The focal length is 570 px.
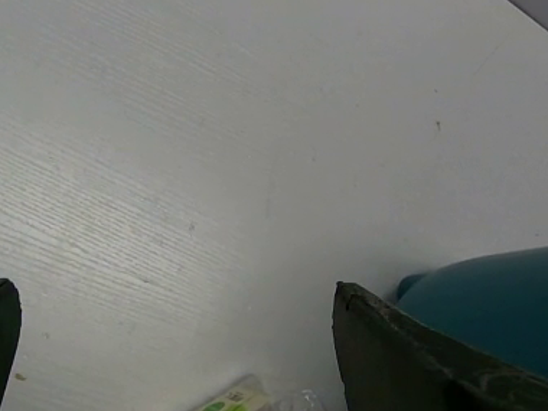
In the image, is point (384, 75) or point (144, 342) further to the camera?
point (384, 75)

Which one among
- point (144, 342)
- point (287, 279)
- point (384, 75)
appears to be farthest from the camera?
point (384, 75)

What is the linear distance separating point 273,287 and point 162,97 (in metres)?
0.162

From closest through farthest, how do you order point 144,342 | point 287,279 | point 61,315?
1. point 61,315
2. point 144,342
3. point 287,279

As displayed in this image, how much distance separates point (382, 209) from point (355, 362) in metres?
0.365

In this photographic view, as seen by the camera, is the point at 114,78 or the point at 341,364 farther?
the point at 114,78

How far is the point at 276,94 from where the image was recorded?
45.3cm

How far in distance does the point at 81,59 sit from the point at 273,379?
0.265 metres

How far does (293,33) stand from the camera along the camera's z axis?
471 mm

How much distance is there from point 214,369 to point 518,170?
36.1 cm

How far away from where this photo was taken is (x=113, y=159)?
1.243 ft

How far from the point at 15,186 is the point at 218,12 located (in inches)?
8.11

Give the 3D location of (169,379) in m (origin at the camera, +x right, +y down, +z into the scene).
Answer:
(-0.071, 0.118, 0.373)

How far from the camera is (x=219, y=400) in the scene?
374 mm

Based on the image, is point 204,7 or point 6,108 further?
point 204,7

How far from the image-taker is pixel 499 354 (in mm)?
333

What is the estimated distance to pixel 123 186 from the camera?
1.245 feet

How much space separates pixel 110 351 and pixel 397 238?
0.839 ft

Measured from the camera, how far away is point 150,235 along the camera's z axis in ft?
1.258

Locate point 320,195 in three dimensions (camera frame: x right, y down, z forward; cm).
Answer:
(3.6, -0.8, 45.9)

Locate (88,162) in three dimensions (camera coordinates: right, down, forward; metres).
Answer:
(-0.125, -0.029, 0.370)

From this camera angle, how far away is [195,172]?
408 mm

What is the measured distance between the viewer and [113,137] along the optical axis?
381mm
